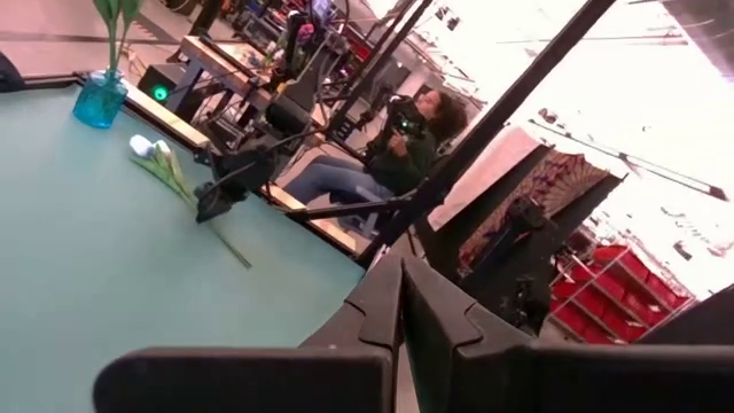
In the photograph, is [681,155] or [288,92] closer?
[288,92]

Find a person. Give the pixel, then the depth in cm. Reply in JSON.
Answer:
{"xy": [400, 149], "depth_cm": 225.3}

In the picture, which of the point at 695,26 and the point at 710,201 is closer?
the point at 695,26

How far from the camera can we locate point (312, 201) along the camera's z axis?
247.0 cm

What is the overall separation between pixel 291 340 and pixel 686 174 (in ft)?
14.097

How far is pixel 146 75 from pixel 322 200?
1252mm

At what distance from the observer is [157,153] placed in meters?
0.717

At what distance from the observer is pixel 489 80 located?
13.106 feet

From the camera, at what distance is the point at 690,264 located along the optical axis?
3661mm

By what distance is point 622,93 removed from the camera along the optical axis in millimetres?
3516

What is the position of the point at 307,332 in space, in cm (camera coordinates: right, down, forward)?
(-10.6, 21.0, 63.7)

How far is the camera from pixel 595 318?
404.7 centimetres

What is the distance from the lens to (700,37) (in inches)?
88.95

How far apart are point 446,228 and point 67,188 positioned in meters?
3.537

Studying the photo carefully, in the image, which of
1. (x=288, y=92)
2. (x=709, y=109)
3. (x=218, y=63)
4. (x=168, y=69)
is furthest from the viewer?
(x=709, y=109)

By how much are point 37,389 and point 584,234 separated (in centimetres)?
442.6

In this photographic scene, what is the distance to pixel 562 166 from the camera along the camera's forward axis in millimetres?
2909

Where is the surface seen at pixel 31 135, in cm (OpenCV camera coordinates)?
(-51.6, -11.2, 56.1)
